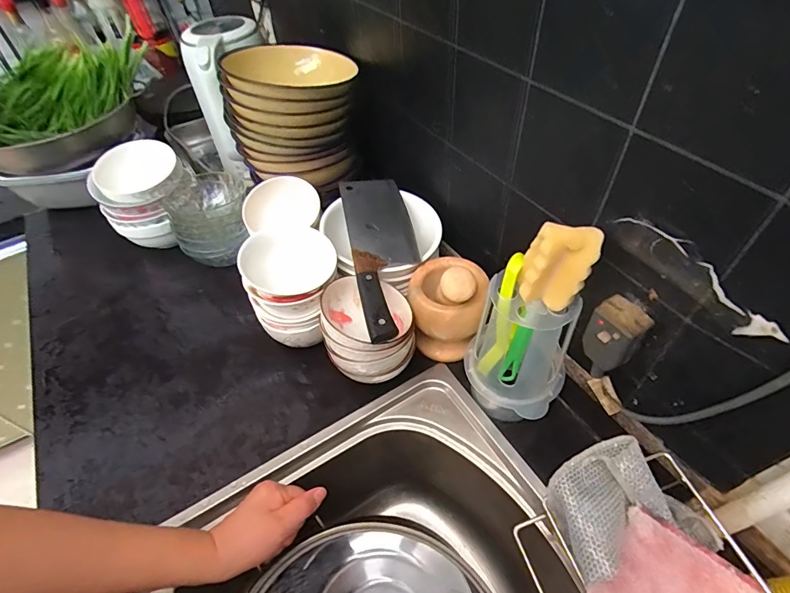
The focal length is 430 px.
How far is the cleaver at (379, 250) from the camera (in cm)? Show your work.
Endpoints: (359, 181), (389, 342)
Actual size ~ 21.1 cm
Size in the image = sqrt((389 - 359)**2 + (342 - 181)**2) = 164 px
Depth = focal length * actual size / size in the image = 430 * 21.1 / 164 = 55.3 cm
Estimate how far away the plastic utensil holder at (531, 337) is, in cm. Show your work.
Endpoints: (538, 301), (499, 420)
Actual size ~ 13.3 cm
Size in the image = sqrt((538 - 499)**2 + (420 - 301)**2) = 125 px
Depth = focal length * actual size / size in the image = 430 * 13.3 / 125 = 45.8 cm
